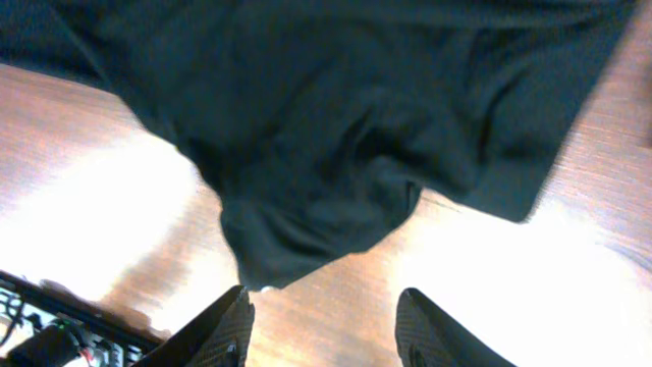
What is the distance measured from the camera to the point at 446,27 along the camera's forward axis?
10.84 inches

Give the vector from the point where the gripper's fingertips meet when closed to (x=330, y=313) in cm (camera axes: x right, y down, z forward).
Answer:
(0.9, 11.7, 28.8)

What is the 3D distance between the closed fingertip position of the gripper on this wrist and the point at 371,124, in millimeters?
236

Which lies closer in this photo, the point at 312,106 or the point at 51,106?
the point at 312,106

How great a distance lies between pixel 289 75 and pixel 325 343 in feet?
1.01

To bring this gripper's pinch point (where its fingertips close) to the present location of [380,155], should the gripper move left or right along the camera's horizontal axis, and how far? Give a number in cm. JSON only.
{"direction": "right", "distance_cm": 5.2}

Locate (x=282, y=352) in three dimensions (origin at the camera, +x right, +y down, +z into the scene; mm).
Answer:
(-51, 216, 418)

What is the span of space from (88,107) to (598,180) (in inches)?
21.22

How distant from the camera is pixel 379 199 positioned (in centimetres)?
31.1

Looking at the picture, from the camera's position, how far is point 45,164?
0.44 metres

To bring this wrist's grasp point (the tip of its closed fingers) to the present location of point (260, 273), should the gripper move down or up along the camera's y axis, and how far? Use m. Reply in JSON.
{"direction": "down", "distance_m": 0.067}

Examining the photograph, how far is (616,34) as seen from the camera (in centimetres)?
24.7

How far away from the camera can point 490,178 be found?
28.1 cm

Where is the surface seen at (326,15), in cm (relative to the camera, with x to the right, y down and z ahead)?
(0.3, -15.1, 29.9)

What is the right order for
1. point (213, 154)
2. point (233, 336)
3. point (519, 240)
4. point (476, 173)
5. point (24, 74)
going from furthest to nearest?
point (24, 74)
point (213, 154)
point (519, 240)
point (476, 173)
point (233, 336)

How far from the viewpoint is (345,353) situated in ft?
1.28

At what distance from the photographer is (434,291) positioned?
0.34m

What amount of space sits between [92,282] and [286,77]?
0.42 m

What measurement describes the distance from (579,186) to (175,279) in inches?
18.07

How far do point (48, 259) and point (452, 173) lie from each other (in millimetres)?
579

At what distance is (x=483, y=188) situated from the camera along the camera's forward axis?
0.28 m

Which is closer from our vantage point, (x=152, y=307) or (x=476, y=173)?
(x=476, y=173)

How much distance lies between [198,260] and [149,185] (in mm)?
111

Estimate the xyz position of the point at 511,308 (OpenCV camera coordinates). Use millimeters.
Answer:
(187, 124, 324)

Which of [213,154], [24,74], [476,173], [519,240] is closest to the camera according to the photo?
[476,173]

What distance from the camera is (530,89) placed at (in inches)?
10.58
